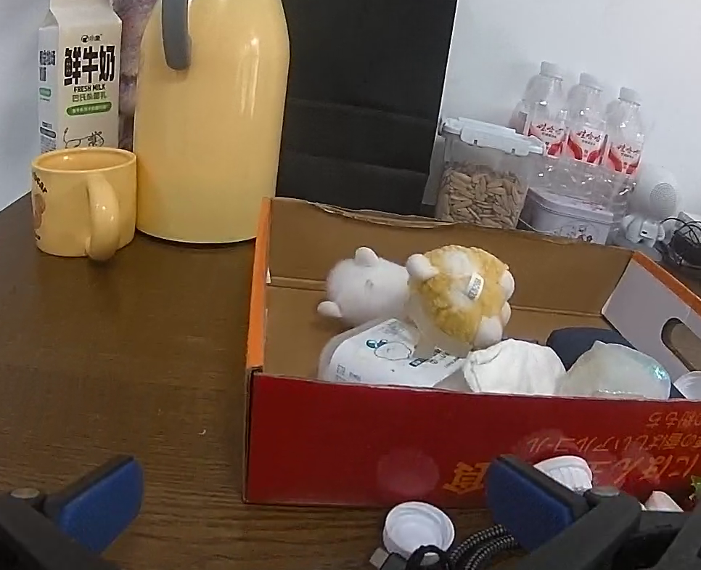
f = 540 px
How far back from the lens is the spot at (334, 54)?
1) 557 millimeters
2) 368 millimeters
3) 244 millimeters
1
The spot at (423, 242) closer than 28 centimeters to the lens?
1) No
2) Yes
1
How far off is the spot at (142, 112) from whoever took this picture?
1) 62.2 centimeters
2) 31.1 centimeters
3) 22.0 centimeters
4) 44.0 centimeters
4
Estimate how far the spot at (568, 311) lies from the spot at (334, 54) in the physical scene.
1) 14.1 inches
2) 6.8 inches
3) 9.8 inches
1
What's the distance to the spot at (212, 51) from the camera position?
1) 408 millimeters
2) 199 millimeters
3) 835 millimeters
1
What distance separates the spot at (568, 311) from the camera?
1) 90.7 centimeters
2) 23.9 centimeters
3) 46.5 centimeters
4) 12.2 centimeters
3
